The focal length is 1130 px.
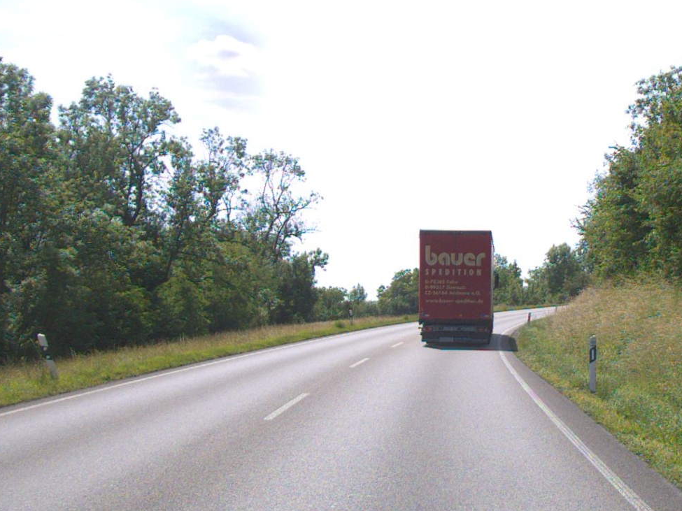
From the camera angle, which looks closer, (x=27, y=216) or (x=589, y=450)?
(x=589, y=450)

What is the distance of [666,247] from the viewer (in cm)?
3487

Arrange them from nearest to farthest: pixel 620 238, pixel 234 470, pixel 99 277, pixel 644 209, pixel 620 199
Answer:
pixel 234 470, pixel 644 209, pixel 620 199, pixel 620 238, pixel 99 277

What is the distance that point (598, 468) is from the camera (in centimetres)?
1051

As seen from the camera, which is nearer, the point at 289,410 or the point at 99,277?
the point at 289,410

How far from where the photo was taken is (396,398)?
715 inches

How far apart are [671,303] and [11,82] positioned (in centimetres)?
3765

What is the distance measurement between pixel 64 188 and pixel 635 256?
110 ft

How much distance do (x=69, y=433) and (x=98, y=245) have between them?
5660 cm

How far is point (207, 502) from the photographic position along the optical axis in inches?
342

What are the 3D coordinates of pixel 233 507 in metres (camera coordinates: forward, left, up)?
(8.63, 0.81, -1.83)

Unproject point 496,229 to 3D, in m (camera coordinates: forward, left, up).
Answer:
(38.74, -5.36, 0.87)

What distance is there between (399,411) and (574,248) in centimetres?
5418

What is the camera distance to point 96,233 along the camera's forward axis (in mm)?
70040

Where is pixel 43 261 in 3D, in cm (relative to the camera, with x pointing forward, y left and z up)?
(6982, 1779, -35)

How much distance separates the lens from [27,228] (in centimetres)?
6189

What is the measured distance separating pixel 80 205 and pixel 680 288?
4507 centimetres

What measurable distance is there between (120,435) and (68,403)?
4.64 meters

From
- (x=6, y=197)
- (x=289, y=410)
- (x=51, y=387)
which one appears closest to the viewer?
(x=289, y=410)

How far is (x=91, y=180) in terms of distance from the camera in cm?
7590

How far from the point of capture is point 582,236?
64.9 metres

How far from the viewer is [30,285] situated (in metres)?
65.8

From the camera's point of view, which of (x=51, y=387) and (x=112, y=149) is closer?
(x=51, y=387)
